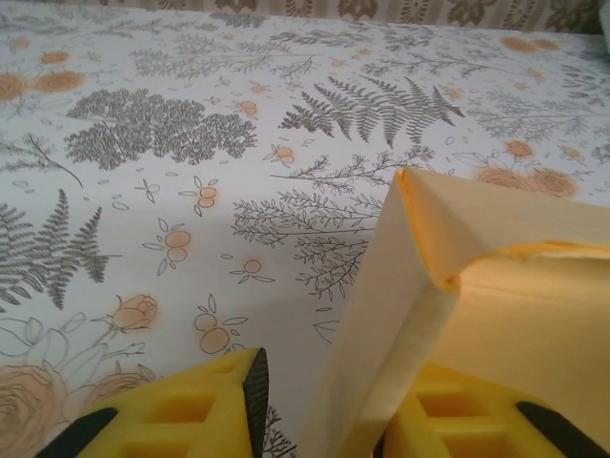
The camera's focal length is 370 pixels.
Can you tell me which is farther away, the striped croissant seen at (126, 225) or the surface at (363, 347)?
not in view
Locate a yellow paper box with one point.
(515, 305)
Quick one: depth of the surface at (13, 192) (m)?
0.204 metres
